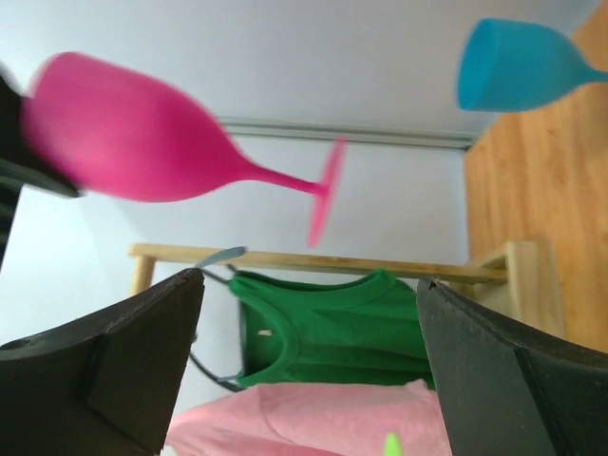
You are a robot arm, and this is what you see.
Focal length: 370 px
Input: depth from camera for the spot at column 458, row 199
Use metres.
Output: 0.793
Input: Do you think the spot at column 339, row 116 or the spot at column 95, row 99 is closer to the camera?
Output: spot at column 95, row 99
Input: am i right that the spot at column 515, row 61 is further from camera than the spot at column 28, row 278
Answer yes or no.
Output: No
Input: Please give distance of the spot at column 339, row 116 from the spot at column 349, row 442. Use metres.
Output: 0.605
Input: Camera-wise, the spot at column 349, row 442 or the spot at column 239, row 214, which is closer?
Output: spot at column 349, row 442
Input: The spot at column 239, row 214 and the spot at column 95, row 99: distance in metres?
Output: 0.589
